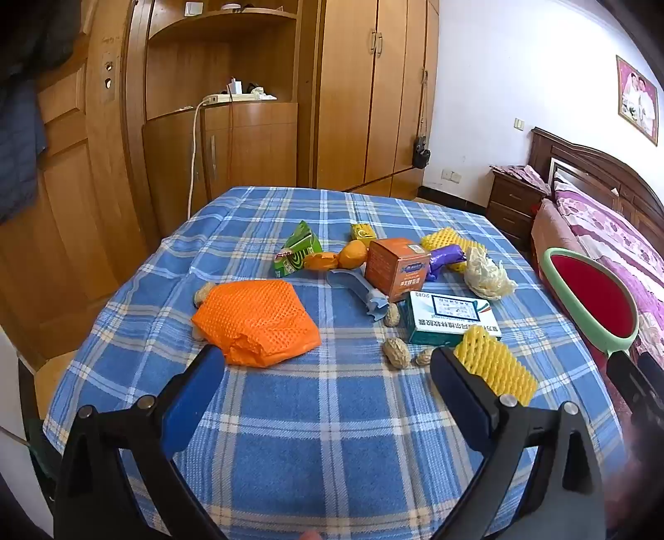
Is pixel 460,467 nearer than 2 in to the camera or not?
Nope.
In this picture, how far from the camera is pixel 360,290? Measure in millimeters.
242 mm.
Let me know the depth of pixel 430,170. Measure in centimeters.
206.6 cm.
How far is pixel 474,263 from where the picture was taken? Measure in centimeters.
24.7 cm.
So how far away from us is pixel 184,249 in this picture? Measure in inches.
11.7 in.
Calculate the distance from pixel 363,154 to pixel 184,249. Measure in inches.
42.1 in.
